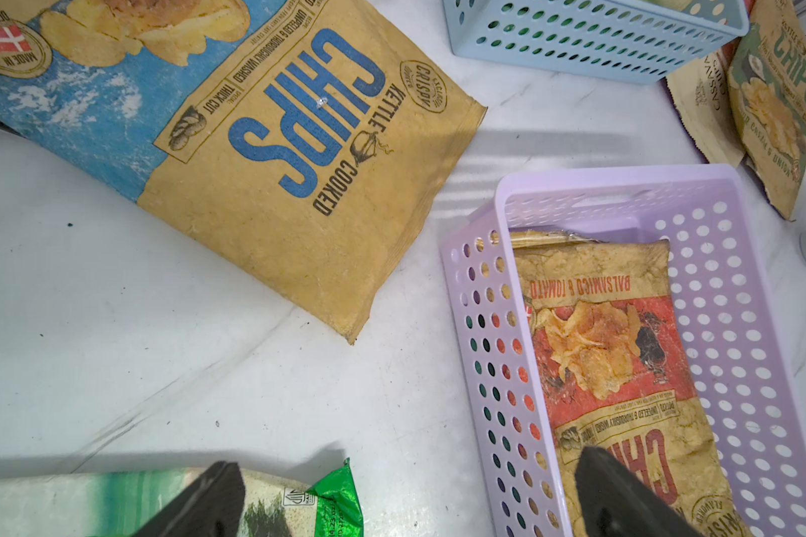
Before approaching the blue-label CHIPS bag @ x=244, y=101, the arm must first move 0.084 meters left and 0.087 meters up.
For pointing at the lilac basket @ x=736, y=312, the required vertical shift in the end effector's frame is down.
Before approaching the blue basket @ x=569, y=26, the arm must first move 0.141 meters right and 0.136 meters up.
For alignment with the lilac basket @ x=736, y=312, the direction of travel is right.
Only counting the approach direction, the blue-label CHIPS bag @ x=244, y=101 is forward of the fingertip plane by 0.156 meters.
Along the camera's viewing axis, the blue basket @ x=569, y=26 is 0.264 meters out.
